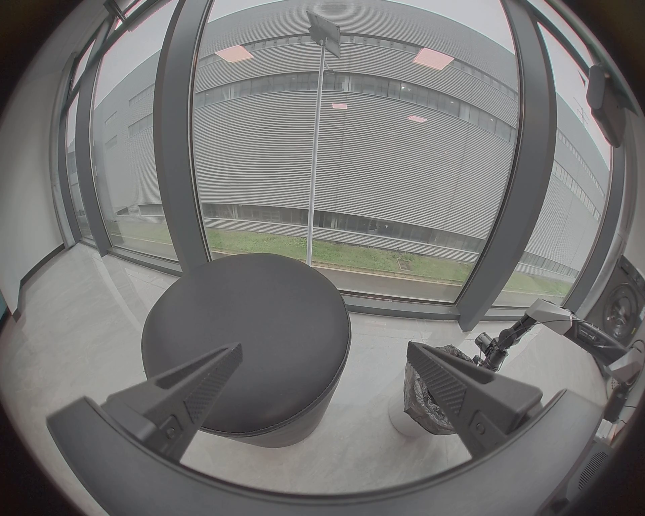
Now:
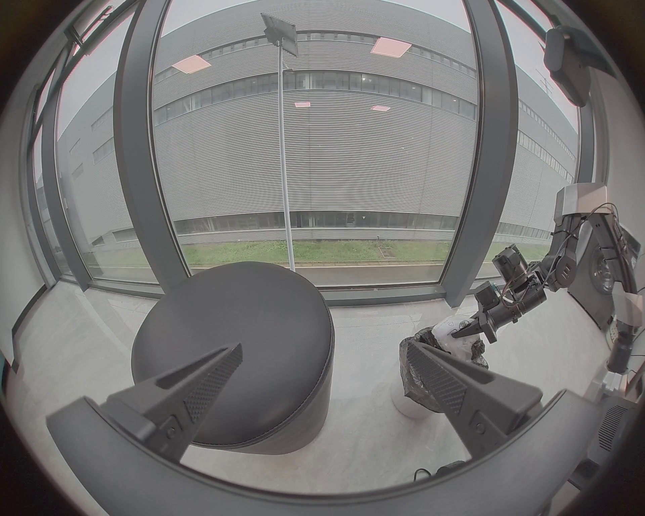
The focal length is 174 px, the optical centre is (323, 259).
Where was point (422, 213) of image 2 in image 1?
[446, 230]
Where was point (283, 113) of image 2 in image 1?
[320, 112]
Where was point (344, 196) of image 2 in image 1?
[371, 203]
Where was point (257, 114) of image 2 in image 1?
[295, 111]
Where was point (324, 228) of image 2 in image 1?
[345, 232]
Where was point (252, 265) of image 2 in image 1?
[274, 257]
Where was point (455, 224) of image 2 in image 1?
[478, 246]
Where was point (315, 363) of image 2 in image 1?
[329, 365]
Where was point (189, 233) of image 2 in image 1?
[213, 217]
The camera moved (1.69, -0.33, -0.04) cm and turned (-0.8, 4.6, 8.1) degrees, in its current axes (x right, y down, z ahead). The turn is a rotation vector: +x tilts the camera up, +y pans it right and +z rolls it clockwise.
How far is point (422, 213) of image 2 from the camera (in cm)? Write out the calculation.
Match in image 1: (446, 230)
Lens distortion: too large to triangulate
Depth by eye ≈ 68.2 cm
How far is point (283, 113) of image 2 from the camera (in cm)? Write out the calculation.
Match in image 1: (320, 112)
Lens distortion: too large to triangulate
Depth by eye ≈ 47.1 cm
